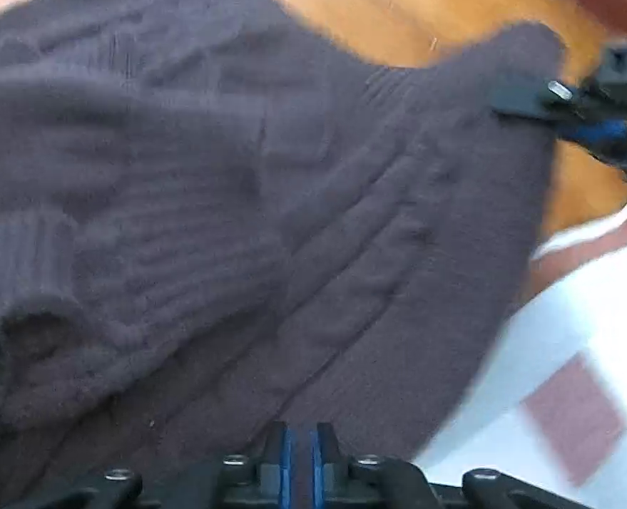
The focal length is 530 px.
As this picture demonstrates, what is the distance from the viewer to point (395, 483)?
3.57 inches

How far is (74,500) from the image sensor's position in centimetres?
8.2

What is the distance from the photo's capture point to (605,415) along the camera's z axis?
216mm

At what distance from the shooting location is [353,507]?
3.61 inches

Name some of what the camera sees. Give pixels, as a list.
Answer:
- dark grey-brown knitted sweater [120, 192]

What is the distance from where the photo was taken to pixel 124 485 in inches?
3.42
